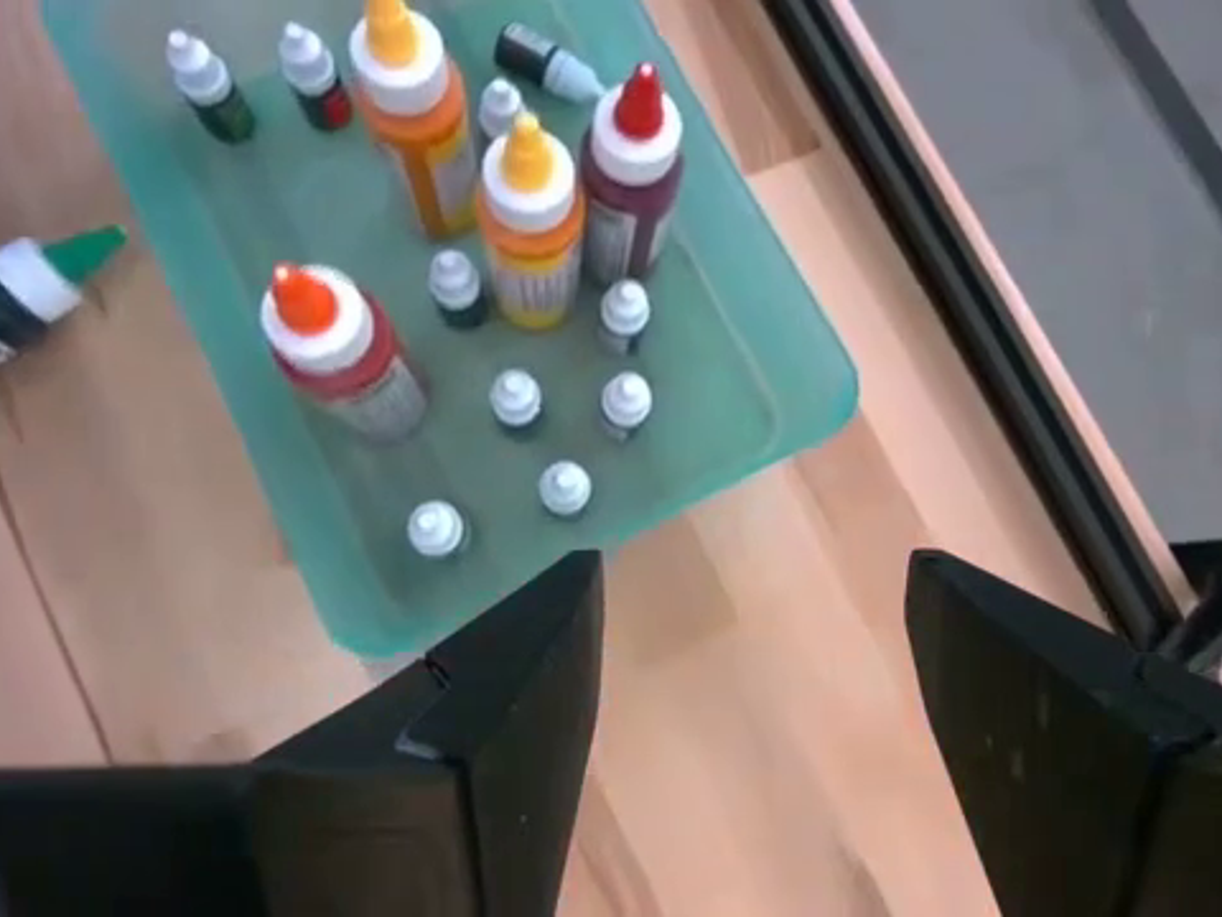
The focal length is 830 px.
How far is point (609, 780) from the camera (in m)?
0.306
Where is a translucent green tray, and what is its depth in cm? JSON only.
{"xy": [283, 199], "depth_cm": 33.2}
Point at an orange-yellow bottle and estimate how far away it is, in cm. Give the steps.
Location: (413, 98)
Endpoints: (376, 137), (464, 90)
Size in the image = √((464 - 376)² + (137 - 90)²) = 100 px
Real size ≈ 3.2 cm
Depth = focal length · real size / size in the image = 830 · 3.2 / 100 = 26.6 cm
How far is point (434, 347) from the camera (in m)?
0.329
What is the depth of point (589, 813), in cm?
30.2
